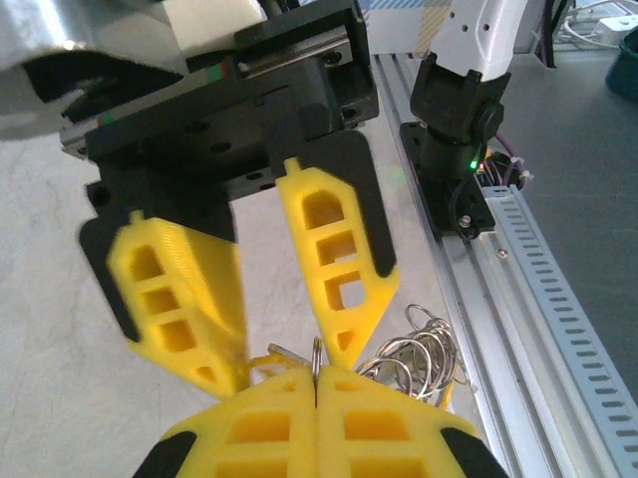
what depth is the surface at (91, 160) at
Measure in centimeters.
10.8 cm

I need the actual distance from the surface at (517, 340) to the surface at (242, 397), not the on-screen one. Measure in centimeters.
35.1 cm

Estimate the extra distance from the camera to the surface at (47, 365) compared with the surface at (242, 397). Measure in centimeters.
27.4 cm

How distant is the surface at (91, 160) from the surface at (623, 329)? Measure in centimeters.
44.4 cm

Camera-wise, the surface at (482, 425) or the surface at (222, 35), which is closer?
the surface at (222, 35)

